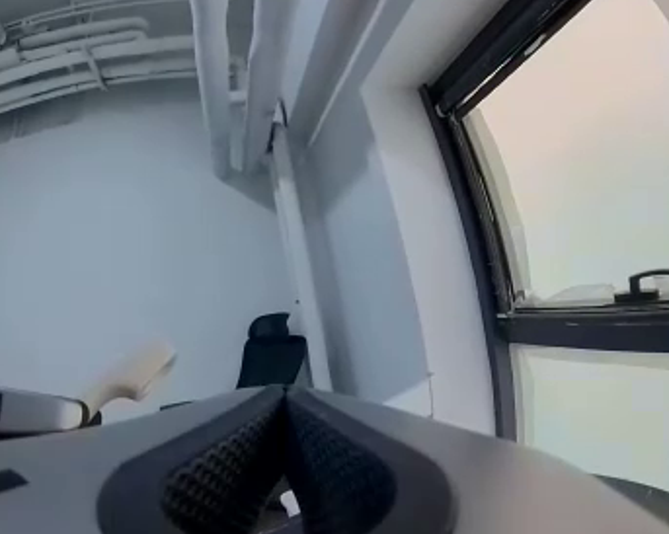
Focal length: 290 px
When the handset near <133, 377> and the spot at pixel <281, 347> are compared by distance to the camera, the closer is the handset near <133, 377>.
Between the spot at pixel <322, 293> and the spot at pixel <545, 76>, the object deeper in the scene is the spot at pixel <322, 293>.
The z-distance from the camera to the spot at pixel <476, 94> is 0.84 m.
The distance from the camera to the spot at pixel <47, 145> is 1.47 m.
The depth of the spot at pixel <256, 190> is 1.94 m.
The real-world distance between the spot at pixel <47, 145> and the handset near <133, 377> is approximately 2.53 m.
The z-distance from the camera to the spot at pixel <262, 213> is 1.93 m.
